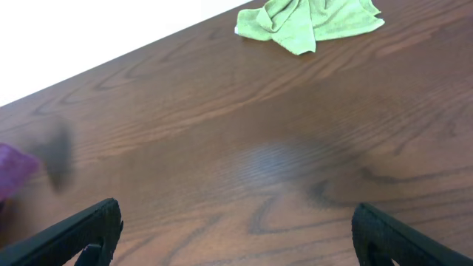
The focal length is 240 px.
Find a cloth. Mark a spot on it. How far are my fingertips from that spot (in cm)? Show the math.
Where the fingertips would meet: pixel (233, 220), depth: about 9.5 cm
Cloth: pixel (294, 22), depth: about 48.9 cm
Forward = object depth - fingertip depth = 48.9 - 9.5 = 39.4 cm
Right of the fingertips: about 12.3 cm
Down from the fingertips: about -25.9 cm
Total distance = sqrt(forward^2 + right^2 + down^2) = sqrt(39.4^2 + 12.3^2 + (-25.9)^2) = 48.7 cm
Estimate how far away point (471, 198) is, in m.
0.278
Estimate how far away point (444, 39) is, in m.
0.405
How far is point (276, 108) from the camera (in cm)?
42.9
